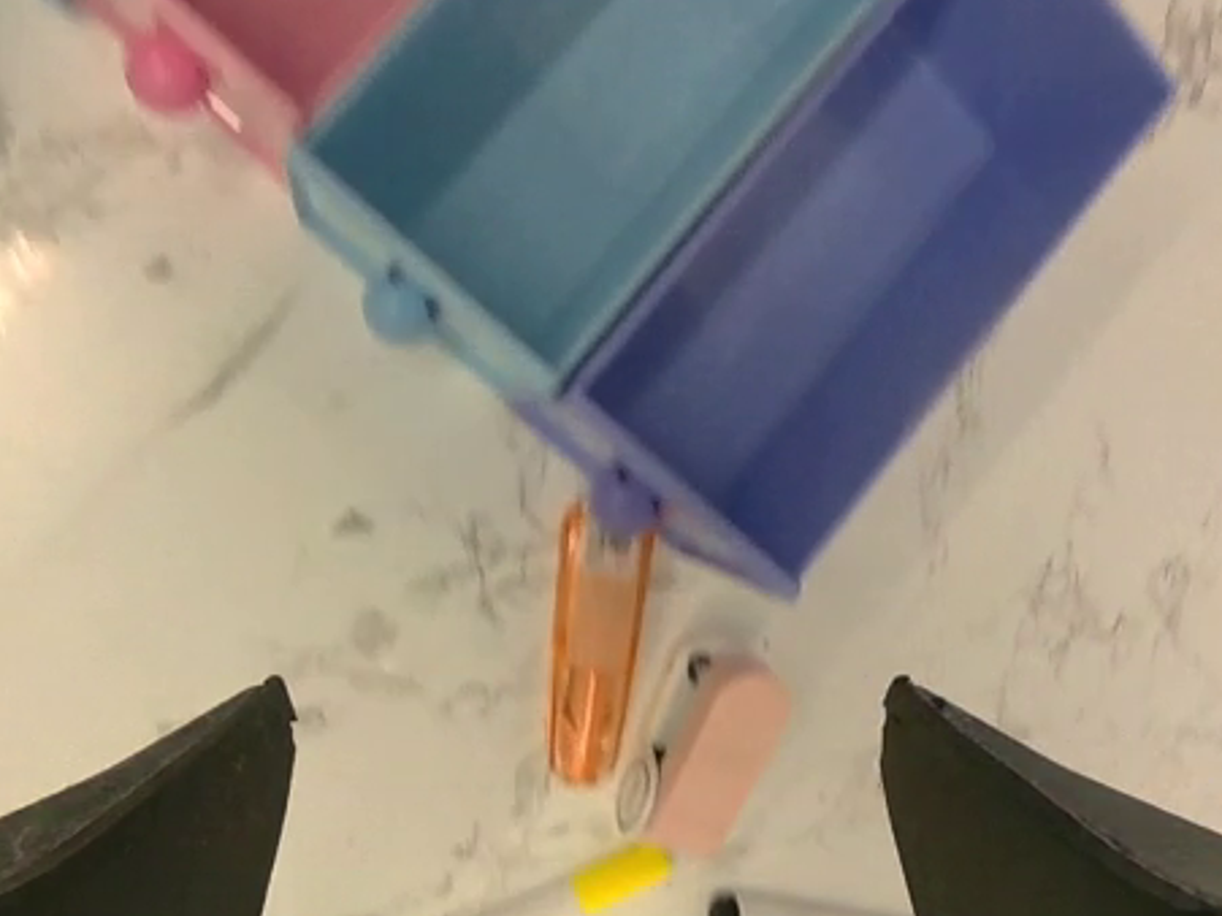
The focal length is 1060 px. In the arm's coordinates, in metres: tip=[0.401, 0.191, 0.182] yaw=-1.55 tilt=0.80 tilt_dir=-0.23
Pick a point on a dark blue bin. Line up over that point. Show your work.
Dark blue bin: pixel (792, 342)
Where the gripper would land: (444, 588)
Offset right in the image ≈ 0.105 m
Offset up in the image ≈ 0.072 m
Image right, in the arm's axes = (cos(yaw), sin(yaw)) = (cos(-1.55), sin(-1.55)) = (0.021, -1.000)
Image up, in the arm's axes = (-sin(yaw), cos(yaw)) = (1.000, 0.021)
Move = offset right × image right + offset up × image up = 0.105 × (0.021, -1.000) + 0.072 × (1.000, 0.021) = (0.074, -0.103) m
Goal = tip + move = (0.401, 0.191) + (0.074, -0.103) = (0.475, 0.088) m
Length of the move = √(0.074² + (-0.103)²) = 0.127 m
Lined up already (within 0.02 m)? 0.127 ≥ 0.02, so no
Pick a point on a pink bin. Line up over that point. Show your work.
Pink bin: pixel (250, 17)
Where the gripper would land: (444, 588)
Offset right in the image ≈ -0.050 m
Offset up in the image ≈ 0.152 m
Image right, in the arm's axes = (cos(yaw), sin(yaw)) = (cos(-1.55), sin(-1.55)) = (0.021, -1.000)
Image up, in the arm's axes = (-sin(yaw), cos(yaw)) = (1.000, 0.021)
Move = offset right × image right + offset up × image up = -0.050 × (0.021, -1.000) + 0.152 × (1.000, 0.021) = (0.151, 0.053) m
Goal = tip + move = (0.401, 0.191) + (0.151, 0.053) = (0.552, 0.244) m
Length of the move = √(0.151² + 0.053²) = 0.160 m
Lined up already (within 0.02 m)? 0.160 ≥ 0.02, so no
